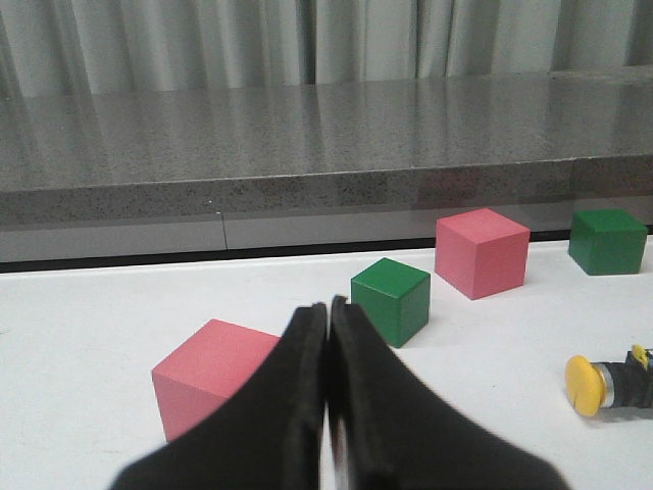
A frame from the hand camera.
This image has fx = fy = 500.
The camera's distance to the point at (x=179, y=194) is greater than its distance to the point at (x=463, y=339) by 11 centimeters.
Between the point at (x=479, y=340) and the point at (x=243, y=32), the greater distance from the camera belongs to the point at (x=243, y=32).
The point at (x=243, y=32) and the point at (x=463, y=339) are 90 centimeters apart.
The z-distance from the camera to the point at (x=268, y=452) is 6 centimeters.
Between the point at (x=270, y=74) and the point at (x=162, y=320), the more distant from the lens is the point at (x=270, y=74).
